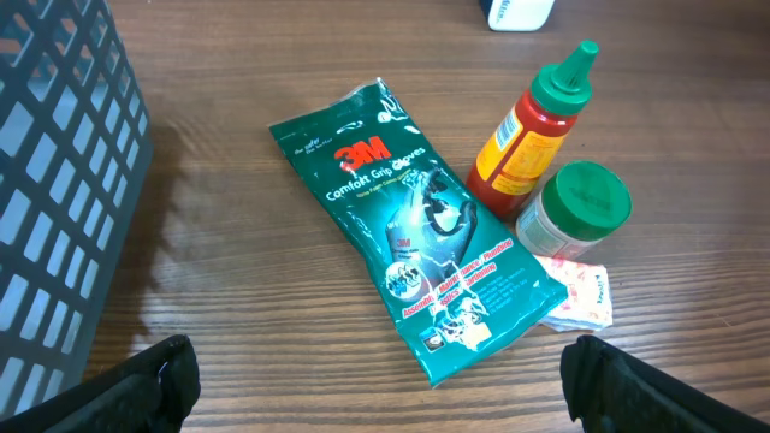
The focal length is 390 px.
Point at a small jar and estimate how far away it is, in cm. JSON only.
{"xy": [581, 206], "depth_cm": 30.9}
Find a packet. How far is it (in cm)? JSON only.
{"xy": [466, 288], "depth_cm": 32.1}
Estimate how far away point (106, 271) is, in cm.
30.0
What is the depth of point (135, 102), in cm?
31.9
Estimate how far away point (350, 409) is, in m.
0.295
